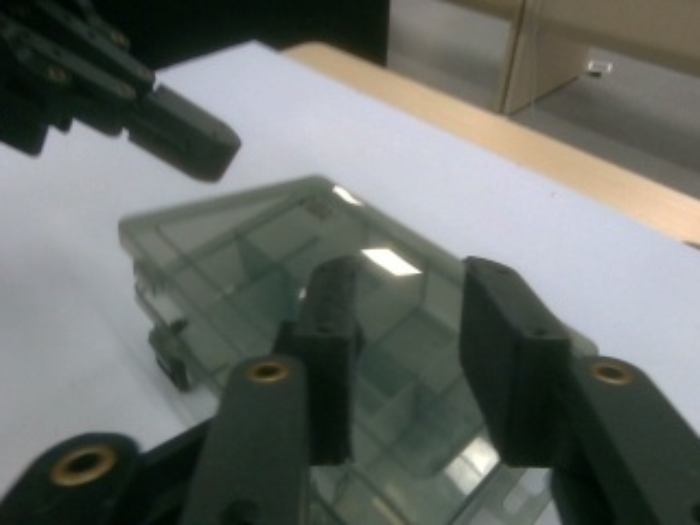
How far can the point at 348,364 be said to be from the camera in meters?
0.08

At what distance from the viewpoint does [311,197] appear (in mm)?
304

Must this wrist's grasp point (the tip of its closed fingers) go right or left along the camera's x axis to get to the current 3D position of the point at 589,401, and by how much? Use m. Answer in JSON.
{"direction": "right", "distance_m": 0.018}

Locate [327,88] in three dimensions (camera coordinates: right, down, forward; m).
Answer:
(-0.024, -0.188, 0.514)

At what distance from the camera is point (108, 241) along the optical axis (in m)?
0.34

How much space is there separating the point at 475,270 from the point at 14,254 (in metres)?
0.35

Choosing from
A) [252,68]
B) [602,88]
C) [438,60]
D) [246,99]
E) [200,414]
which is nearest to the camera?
[200,414]

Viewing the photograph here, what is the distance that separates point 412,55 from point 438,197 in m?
2.32

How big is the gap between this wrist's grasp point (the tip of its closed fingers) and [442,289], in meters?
0.15

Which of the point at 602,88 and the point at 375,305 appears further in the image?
the point at 602,88

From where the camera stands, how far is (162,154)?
19.8cm

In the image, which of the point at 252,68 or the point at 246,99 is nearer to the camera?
the point at 246,99

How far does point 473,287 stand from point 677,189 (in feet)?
5.79

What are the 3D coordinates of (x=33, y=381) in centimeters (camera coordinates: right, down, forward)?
(-17.1, 6.5, 26.3)

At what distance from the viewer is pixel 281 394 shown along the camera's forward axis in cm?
6.5

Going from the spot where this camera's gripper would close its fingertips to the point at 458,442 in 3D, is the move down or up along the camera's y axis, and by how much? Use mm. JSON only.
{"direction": "down", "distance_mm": 67}

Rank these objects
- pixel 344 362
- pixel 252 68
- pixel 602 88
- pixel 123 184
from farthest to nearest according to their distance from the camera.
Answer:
1. pixel 602 88
2. pixel 252 68
3. pixel 123 184
4. pixel 344 362

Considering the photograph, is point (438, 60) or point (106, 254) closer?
point (106, 254)

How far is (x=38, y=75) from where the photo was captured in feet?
0.54

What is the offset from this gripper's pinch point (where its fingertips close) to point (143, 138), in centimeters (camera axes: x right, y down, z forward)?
(-9.6, -5.6, 8.1)

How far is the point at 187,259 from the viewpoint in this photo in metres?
0.27

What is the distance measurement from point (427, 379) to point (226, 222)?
0.511 ft

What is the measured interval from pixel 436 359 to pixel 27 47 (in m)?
0.20

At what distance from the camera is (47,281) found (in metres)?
0.32

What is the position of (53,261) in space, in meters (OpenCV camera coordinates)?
(-0.202, -0.001, 0.331)

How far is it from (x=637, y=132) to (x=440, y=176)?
1748mm

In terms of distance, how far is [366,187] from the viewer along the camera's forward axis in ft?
1.26
